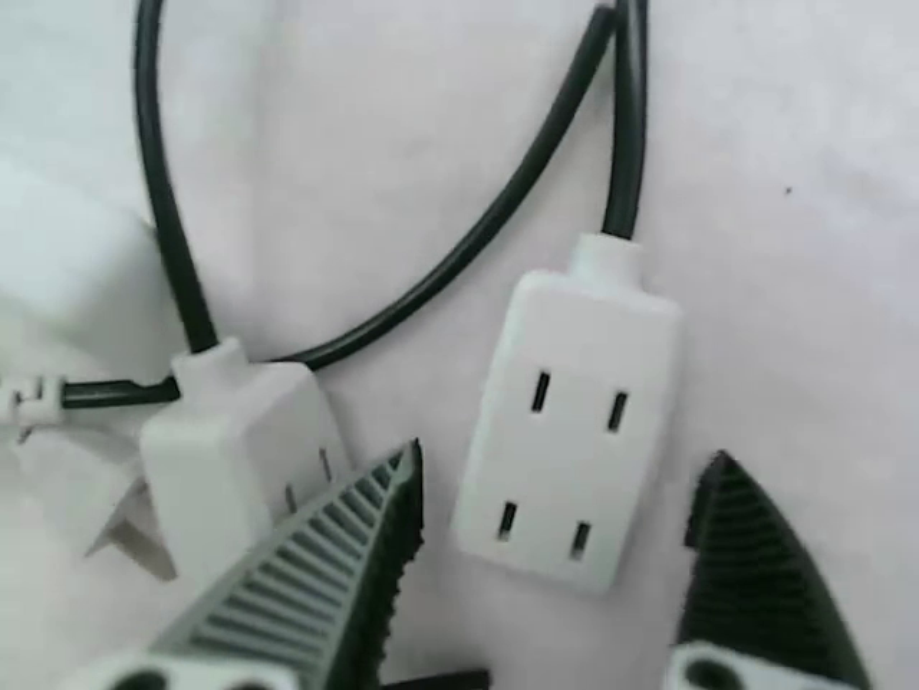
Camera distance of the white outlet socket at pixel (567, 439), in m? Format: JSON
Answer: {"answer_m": 0.099}
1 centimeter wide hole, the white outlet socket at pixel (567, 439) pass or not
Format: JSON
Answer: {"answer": false}
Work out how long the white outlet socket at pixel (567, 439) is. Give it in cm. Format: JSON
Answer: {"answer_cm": 5.4}
